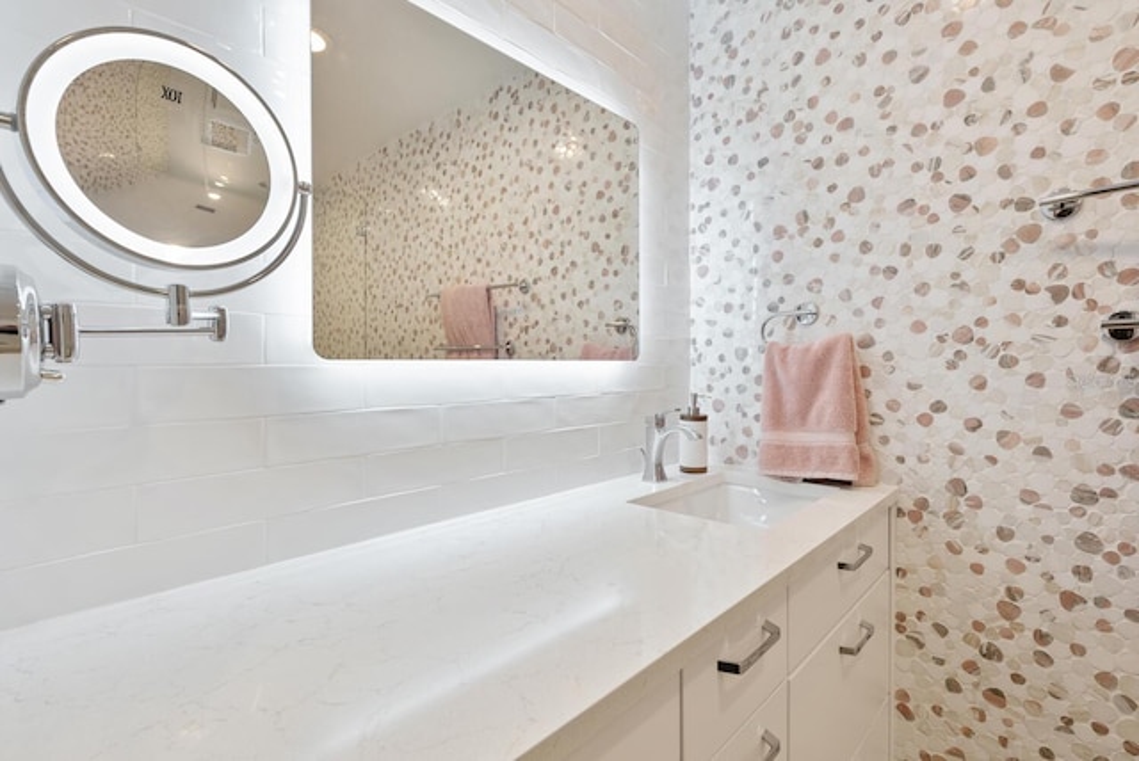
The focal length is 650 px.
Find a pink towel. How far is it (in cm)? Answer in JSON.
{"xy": [815, 413], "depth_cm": 148.3}
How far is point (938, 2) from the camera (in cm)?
136.2
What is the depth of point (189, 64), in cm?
88.3
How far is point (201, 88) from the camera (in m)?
0.90
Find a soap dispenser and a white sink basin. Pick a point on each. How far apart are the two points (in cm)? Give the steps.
Soap dispenser: at (694, 443), depth ≈ 155.4 cm
White sink basin: at (735, 498), depth ≈ 158.1 cm
Difference across the image ≈ 17.2 cm
Depth difference = 158.1 - 155.4 = 2.7 cm
Straight-line distance = √(difference across the image² + depth difference²) = √(17.2² + 2.7²) = 17.4 cm
